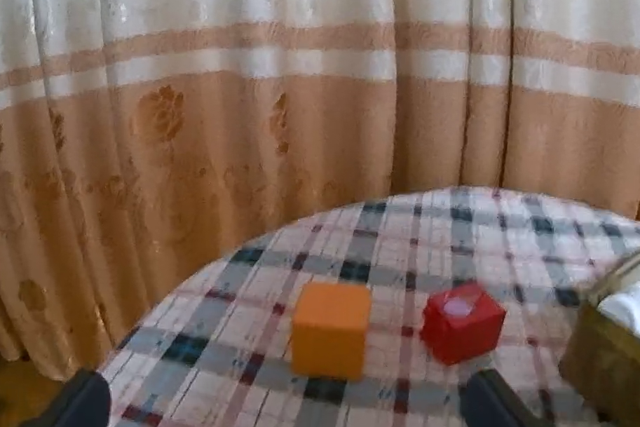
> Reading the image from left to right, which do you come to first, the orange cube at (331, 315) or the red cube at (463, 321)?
the orange cube
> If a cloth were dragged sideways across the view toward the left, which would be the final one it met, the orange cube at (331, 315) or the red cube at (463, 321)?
the orange cube
